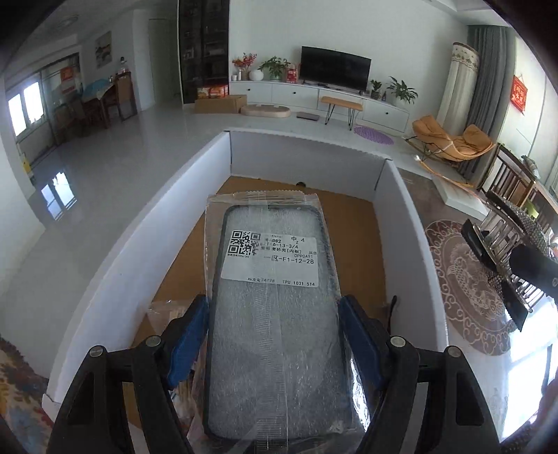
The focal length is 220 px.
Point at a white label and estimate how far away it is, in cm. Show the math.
Pixel: (270, 259)
Edges: (226, 254), (317, 263)
Apparent span = sqrt((317 - 226)**2 + (263 - 254)**2) = 91 px
Real span ~ 5.5 cm
Depth = focal length * real span / apparent span = 220 * 5.5 / 91 = 13.3 cm
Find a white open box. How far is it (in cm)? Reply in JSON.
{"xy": [401, 244], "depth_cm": 23.3}
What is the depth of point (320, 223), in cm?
14.3
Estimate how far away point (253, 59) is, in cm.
207.2
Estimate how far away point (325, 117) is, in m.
2.292
